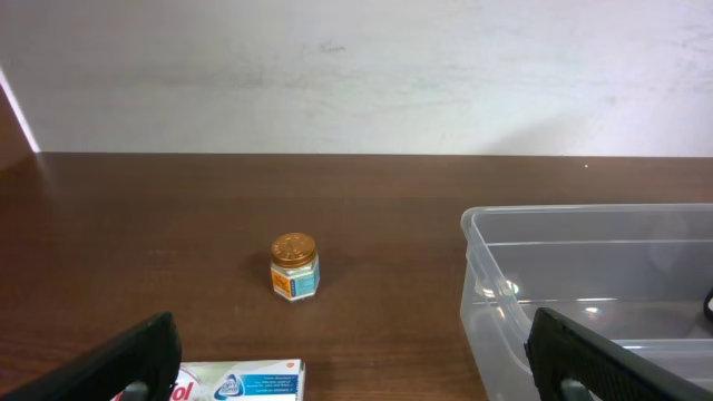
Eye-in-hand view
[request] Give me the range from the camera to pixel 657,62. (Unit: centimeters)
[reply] 57
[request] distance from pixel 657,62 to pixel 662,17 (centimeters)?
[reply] 7
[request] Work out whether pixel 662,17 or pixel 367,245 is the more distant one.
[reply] pixel 662,17
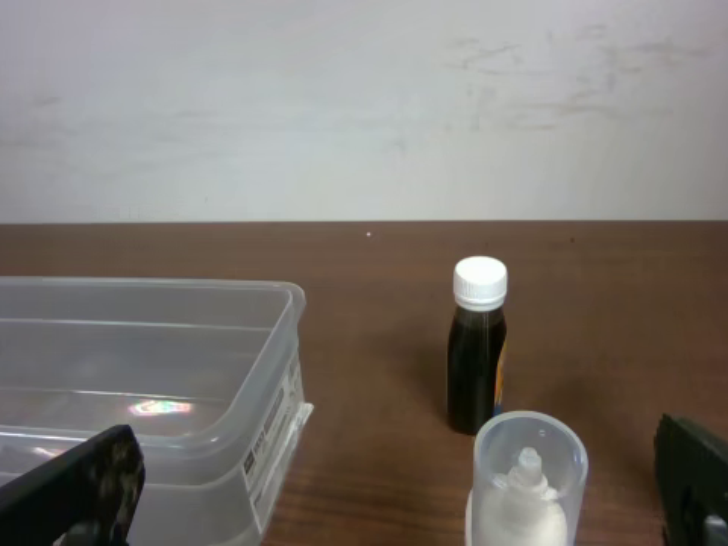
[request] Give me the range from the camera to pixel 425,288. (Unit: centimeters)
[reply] 47
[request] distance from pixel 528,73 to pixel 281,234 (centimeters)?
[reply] 35
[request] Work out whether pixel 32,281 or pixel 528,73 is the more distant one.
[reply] pixel 528,73
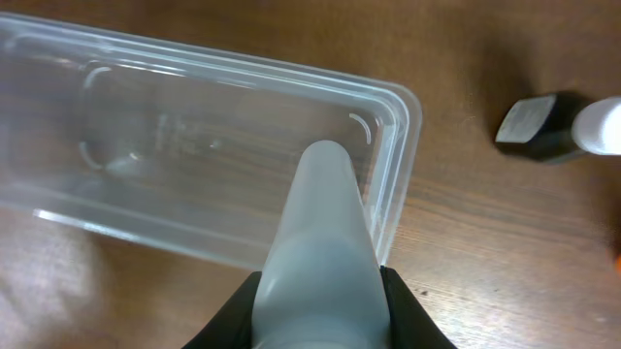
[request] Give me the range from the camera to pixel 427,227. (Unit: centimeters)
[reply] 29
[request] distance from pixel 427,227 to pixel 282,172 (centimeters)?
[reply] 14
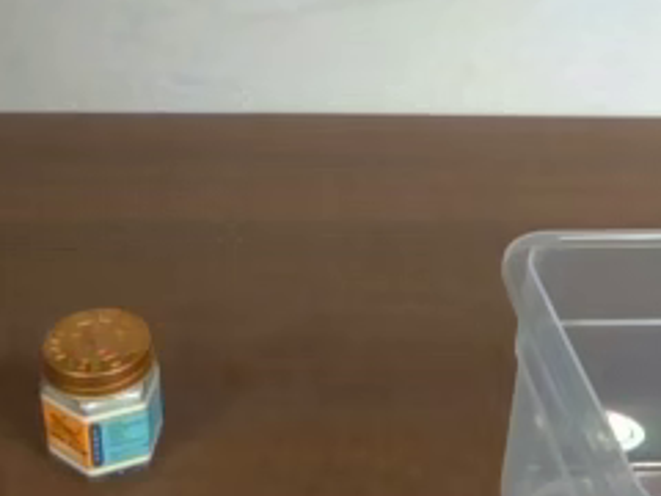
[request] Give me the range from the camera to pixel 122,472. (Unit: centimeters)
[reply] 33
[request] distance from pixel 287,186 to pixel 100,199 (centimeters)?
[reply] 11
